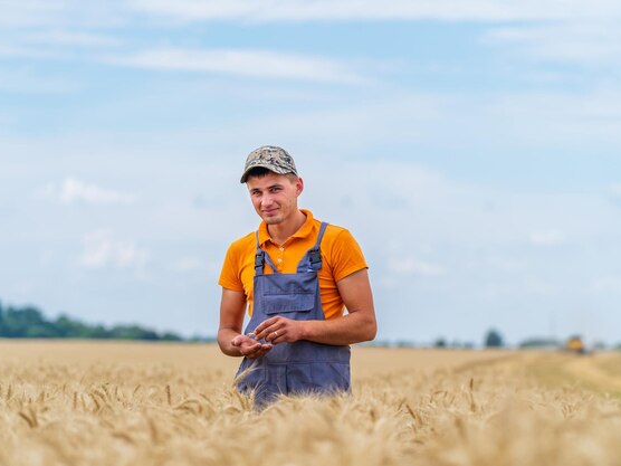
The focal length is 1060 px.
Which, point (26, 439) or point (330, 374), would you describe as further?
point (330, 374)

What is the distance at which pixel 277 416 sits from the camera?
4768mm

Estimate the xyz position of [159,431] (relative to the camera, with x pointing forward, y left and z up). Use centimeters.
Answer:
(425, 61, -80)

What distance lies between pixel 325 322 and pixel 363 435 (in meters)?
2.48

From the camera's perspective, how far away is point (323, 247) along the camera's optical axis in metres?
6.74

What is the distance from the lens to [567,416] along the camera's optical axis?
5.36m

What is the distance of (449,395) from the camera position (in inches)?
306

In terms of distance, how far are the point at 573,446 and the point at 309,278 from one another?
3.43 meters

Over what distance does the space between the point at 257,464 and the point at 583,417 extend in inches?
63.1

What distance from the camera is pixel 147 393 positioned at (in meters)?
6.53

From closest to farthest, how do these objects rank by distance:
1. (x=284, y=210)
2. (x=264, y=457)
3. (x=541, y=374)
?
1. (x=264, y=457)
2. (x=284, y=210)
3. (x=541, y=374)

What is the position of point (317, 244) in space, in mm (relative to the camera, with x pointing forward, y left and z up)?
(6726, -46, -71)

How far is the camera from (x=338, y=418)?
14.8 ft

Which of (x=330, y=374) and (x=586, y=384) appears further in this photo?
(x=586, y=384)

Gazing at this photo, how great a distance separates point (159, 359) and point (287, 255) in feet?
68.4

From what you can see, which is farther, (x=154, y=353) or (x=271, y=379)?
(x=154, y=353)

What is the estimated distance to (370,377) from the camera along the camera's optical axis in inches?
672

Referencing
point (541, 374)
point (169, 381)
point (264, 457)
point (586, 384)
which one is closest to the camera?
point (264, 457)

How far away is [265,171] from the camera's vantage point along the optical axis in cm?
654

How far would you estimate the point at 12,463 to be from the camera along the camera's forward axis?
12.6ft

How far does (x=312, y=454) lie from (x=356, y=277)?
3.10 m

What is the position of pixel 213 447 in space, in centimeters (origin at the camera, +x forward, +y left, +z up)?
(400, 37, -81)

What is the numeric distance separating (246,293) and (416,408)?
1447mm
